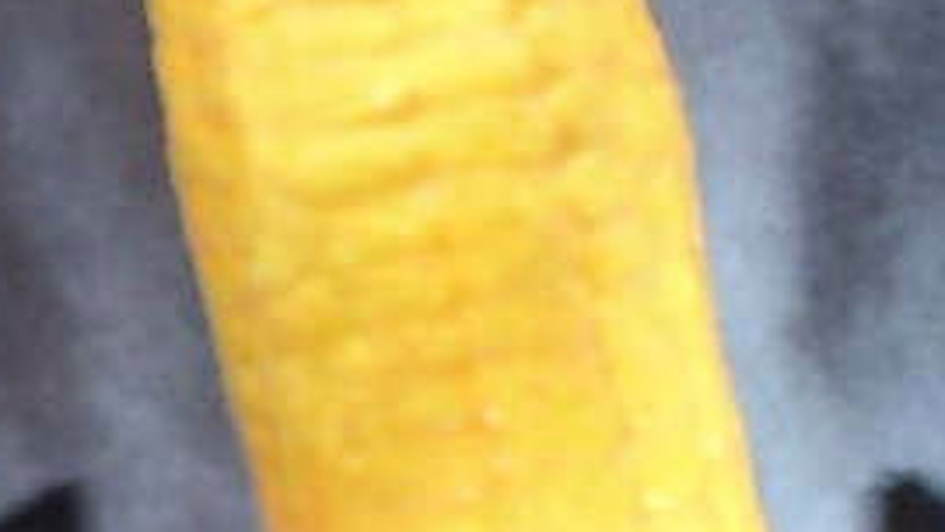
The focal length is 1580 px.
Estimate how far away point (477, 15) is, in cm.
10.7
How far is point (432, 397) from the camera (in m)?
0.11
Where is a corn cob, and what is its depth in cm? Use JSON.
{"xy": [474, 418], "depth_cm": 10.8}
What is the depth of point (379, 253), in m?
0.11
